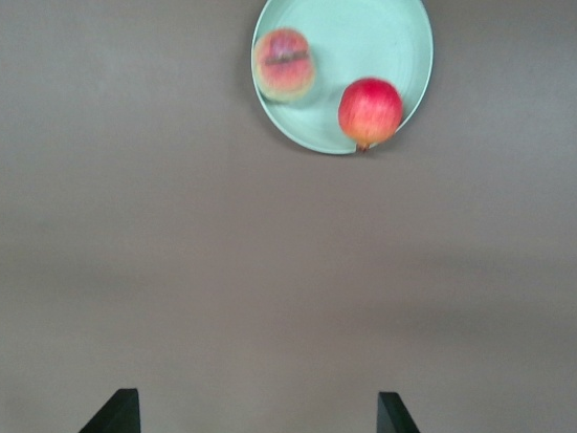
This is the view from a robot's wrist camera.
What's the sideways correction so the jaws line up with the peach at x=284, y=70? Right 0.9cm.
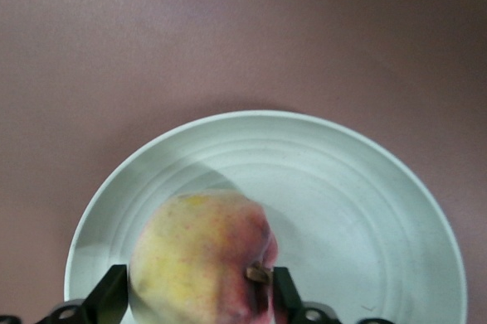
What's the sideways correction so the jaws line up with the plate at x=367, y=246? Right 10.0cm.
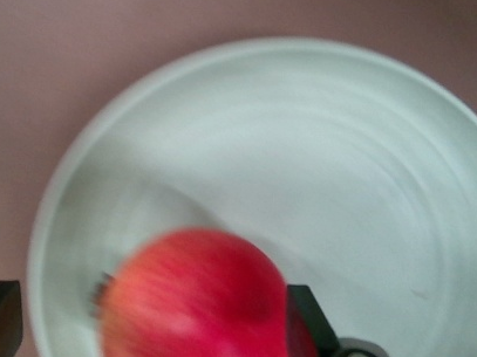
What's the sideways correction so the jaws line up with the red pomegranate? Right 1.3cm.
